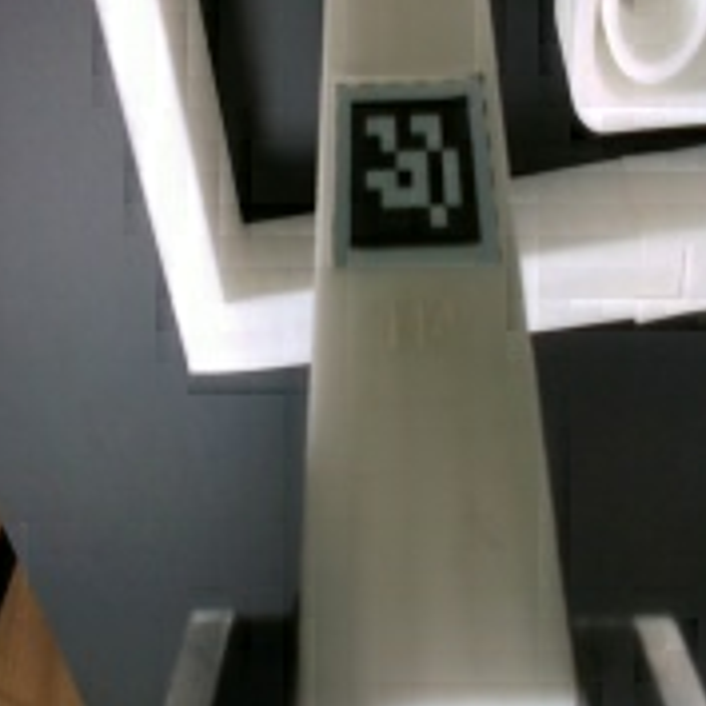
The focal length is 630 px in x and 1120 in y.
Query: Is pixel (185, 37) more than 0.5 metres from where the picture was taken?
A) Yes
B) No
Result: B
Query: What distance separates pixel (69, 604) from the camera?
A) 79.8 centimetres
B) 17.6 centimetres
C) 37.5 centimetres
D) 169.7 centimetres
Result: C
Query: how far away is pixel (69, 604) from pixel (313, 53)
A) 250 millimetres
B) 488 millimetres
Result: A
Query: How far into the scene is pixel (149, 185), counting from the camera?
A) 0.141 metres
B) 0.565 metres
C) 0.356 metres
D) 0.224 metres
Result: D
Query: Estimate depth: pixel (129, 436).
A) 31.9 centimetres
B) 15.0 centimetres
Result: A
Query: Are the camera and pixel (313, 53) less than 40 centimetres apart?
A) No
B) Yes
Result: B
